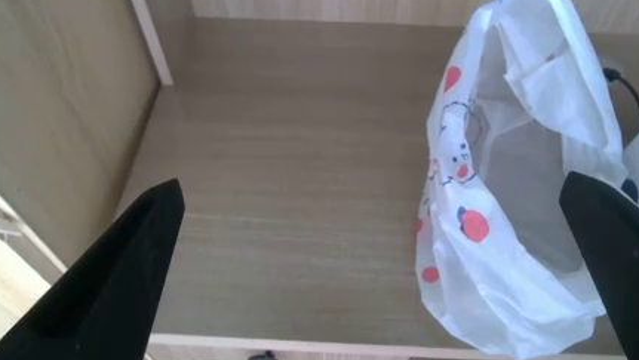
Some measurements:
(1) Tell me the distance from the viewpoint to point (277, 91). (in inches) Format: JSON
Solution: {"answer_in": 25.4}
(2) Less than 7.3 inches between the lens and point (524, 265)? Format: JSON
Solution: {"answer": false}
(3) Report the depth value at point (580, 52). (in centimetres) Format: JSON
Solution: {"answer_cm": 48.4}
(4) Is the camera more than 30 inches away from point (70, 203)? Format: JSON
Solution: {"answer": false}
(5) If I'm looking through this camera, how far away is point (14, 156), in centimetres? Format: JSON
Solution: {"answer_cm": 40.1}
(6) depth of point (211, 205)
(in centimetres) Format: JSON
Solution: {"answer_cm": 53.5}
